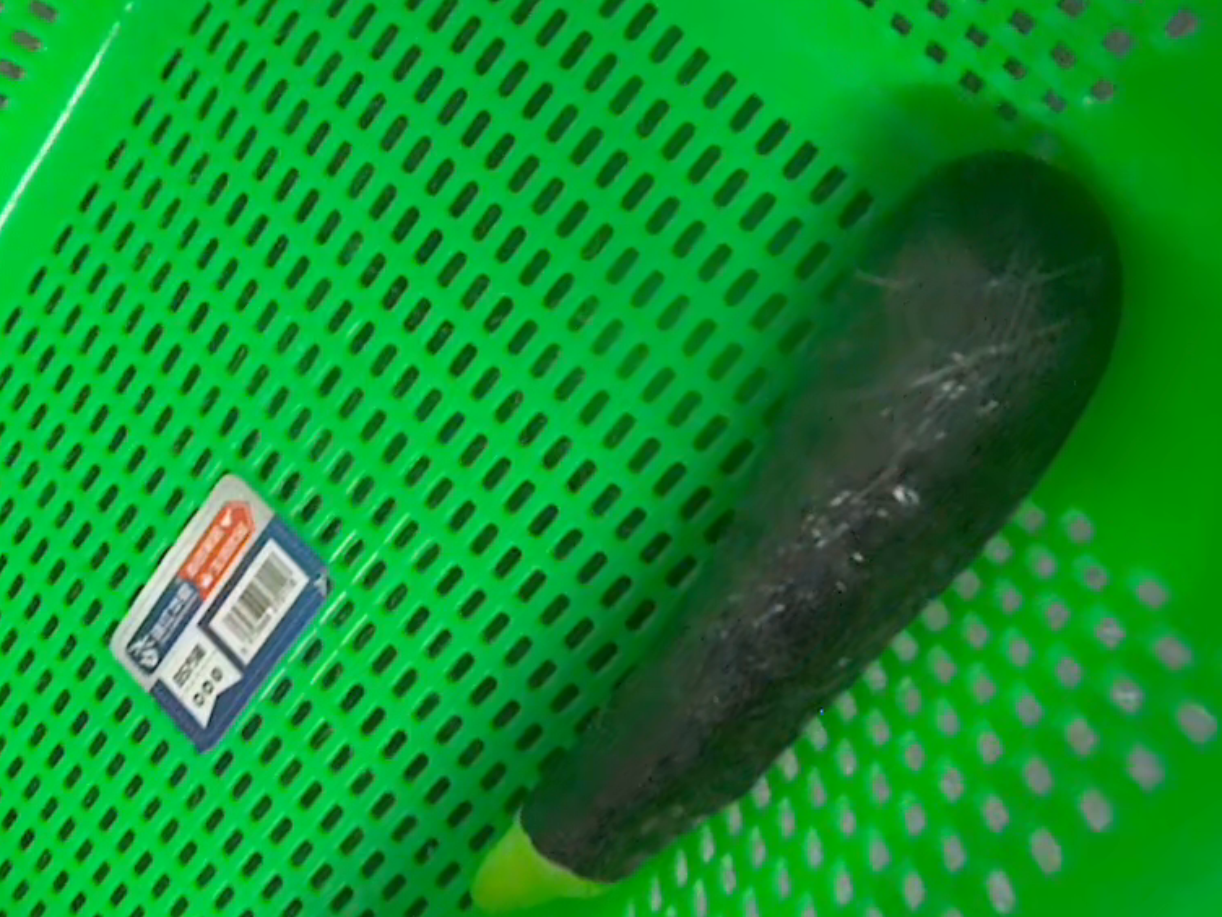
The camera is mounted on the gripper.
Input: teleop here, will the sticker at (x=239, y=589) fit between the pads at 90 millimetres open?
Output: Yes
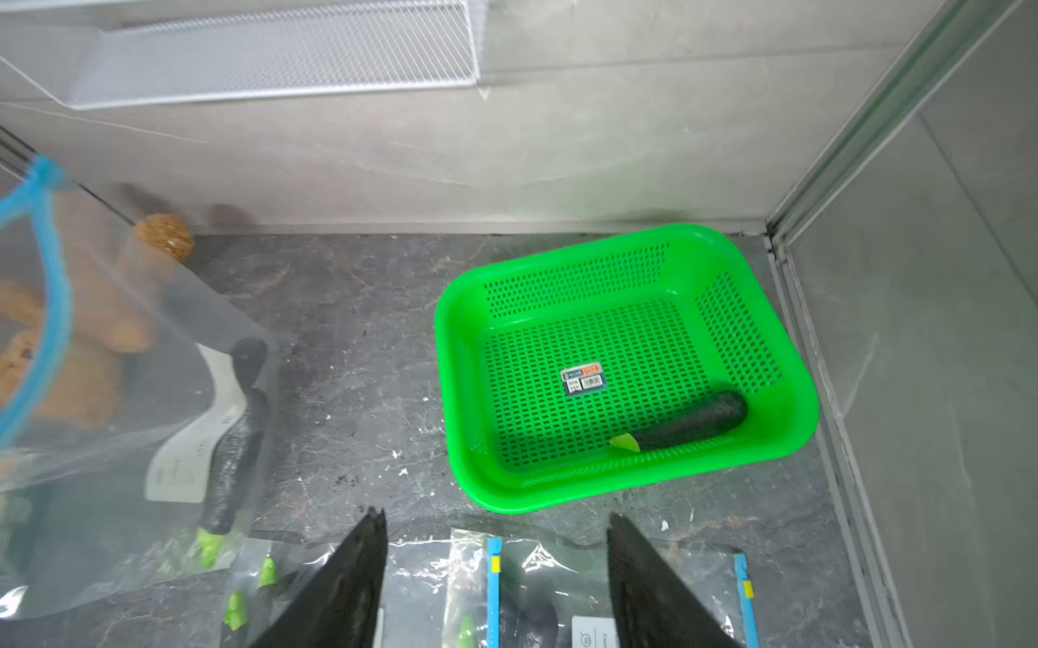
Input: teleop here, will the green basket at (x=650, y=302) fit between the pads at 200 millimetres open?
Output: No
